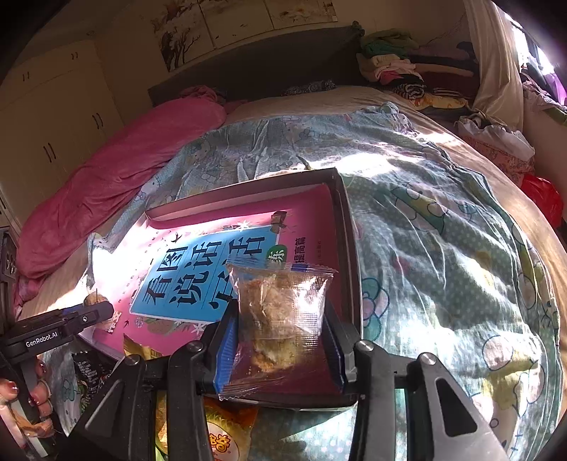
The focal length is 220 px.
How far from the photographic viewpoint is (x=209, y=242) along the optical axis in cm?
24.0

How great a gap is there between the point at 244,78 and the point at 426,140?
71.73 inches

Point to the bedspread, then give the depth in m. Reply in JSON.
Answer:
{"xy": [443, 248], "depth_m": 0.144}

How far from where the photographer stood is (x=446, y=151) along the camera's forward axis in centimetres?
27.7

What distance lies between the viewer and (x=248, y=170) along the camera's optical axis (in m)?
0.365

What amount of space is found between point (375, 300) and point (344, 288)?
2.5cm

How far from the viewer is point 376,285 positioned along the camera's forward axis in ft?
0.498

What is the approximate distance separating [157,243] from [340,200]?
0.815 ft

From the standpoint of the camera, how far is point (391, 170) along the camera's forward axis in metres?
0.271

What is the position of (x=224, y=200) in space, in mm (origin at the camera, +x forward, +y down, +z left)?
(278, -64, 75)

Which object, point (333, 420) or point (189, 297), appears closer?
point (333, 420)

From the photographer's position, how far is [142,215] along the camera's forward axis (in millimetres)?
299

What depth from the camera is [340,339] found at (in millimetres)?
81

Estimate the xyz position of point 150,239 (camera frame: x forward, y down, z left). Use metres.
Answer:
(0.287, -0.014, 0.197)

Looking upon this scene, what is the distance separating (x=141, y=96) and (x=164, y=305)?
2729 mm

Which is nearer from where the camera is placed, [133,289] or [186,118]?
[133,289]

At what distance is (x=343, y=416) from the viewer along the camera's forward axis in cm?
9.8

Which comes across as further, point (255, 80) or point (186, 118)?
point (255, 80)
